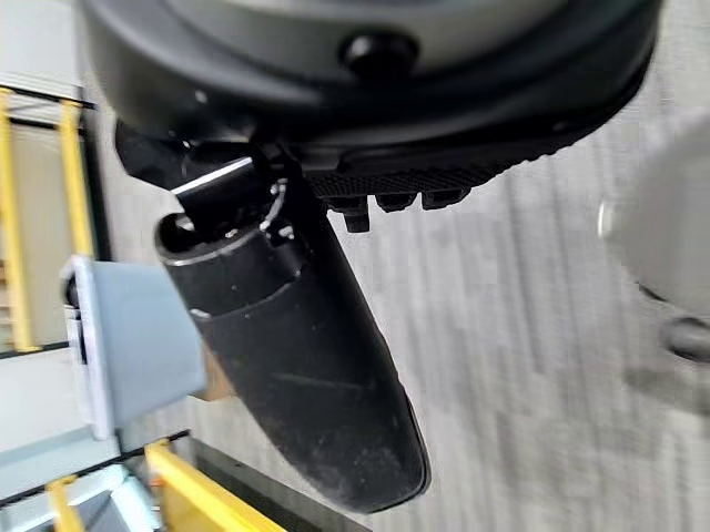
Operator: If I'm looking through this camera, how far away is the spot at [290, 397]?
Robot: about 2.9 in
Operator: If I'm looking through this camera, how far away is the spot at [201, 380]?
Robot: about 46.1 in
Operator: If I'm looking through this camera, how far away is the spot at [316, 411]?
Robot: about 3.0 in
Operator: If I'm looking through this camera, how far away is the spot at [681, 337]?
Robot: about 18.6 in
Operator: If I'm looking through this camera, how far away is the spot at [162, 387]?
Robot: about 42.2 in
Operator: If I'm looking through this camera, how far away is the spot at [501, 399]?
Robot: about 25.4 in
